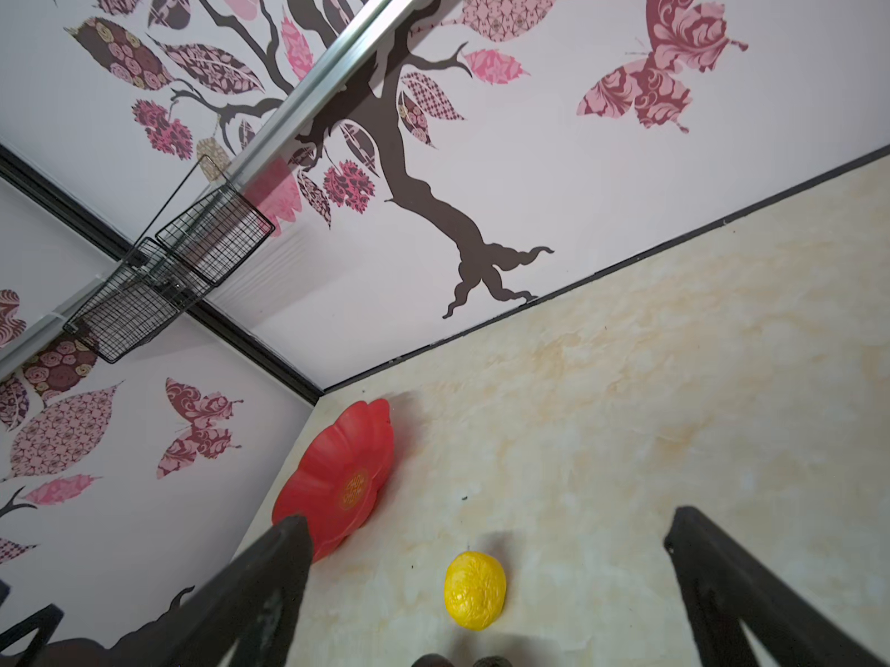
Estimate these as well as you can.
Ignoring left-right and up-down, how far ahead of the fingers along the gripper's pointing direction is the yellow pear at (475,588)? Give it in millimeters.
132 millimeters along the approach axis.
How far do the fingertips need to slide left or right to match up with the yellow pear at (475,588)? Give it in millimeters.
Just about 15 millimeters left.
